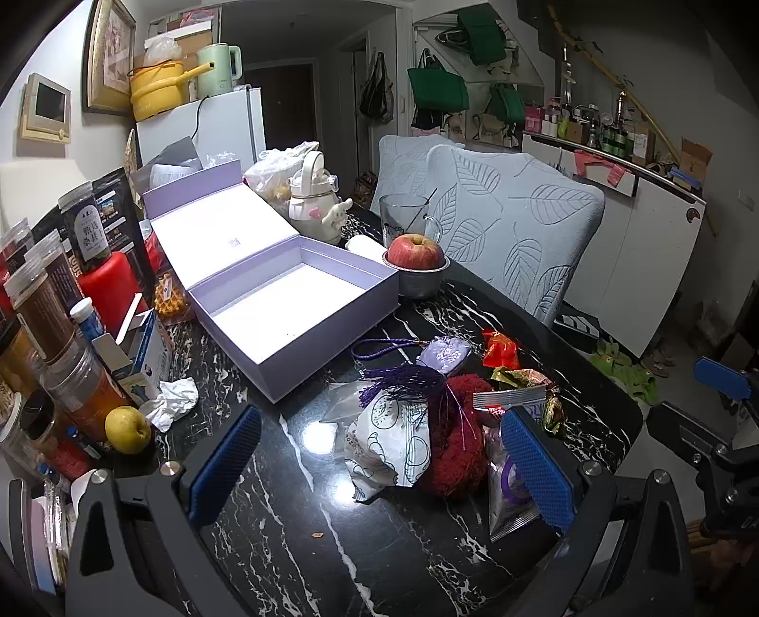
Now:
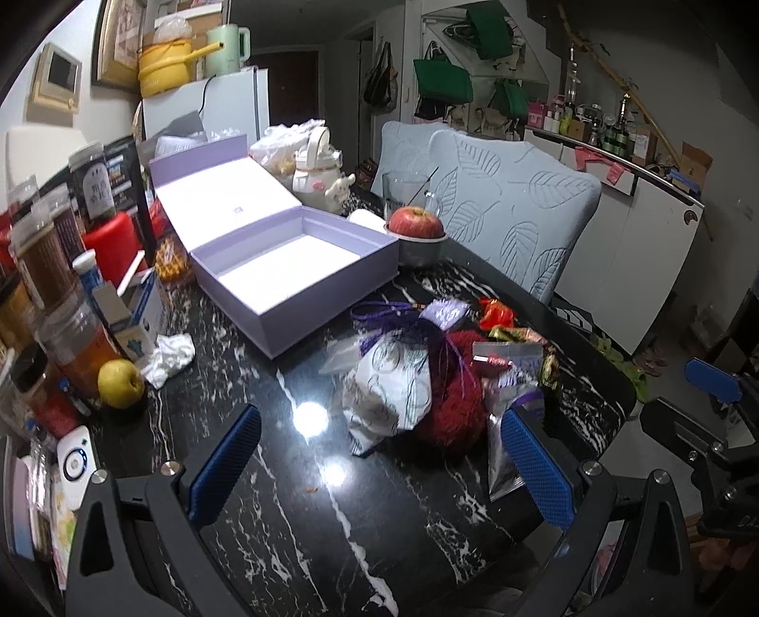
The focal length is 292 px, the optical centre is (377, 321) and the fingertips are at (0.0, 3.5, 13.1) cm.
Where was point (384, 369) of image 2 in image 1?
[383, 425]
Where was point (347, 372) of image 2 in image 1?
[347, 423]
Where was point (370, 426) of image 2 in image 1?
[372, 477]
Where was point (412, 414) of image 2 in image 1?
[411, 473]
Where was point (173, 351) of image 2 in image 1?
[177, 397]
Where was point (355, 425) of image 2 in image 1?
[357, 475]
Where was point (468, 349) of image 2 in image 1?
[469, 397]
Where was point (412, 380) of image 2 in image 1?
[411, 439]
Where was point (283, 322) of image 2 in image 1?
[283, 366]
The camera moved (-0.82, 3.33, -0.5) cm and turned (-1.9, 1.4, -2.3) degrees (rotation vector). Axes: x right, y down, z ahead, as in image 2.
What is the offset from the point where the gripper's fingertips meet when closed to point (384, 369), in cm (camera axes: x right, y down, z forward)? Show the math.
Same point in image 1: (383, 425)
Lens distortion: too large to triangulate
Estimated depth: about 20.4 cm
Right of the camera = (x - centre x) * depth / focal length = (384 - 377) * 20.4 / 292 = 0.5 cm
Down from the camera = (y - centre y) * depth / focal length = (369 - 321) * 20.4 / 292 = 3.4 cm
From the fingertips = (right, down, depth) - fingertips = (0.5, 3.4, 20.4) - (0.0, 3.5, 13.1) = (0.5, -0.1, 7.3) cm
Is that point where the fingertips would close? no
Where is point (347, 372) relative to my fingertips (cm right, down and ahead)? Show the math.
Same point in image 1: (347, 423)
Lens distortion: too large to triangulate
Estimated depth: about 28.7 cm
Right of the camera: about -3.1 cm
Down from the camera: about 5.1 cm
From the fingertips = (right, down, depth) - fingertips = (-3.1, 5.1, 28.7) - (0.0, 3.5, 13.1) = (-3.1, 1.6, 15.6) cm
Is that point where the fingertips would close? no
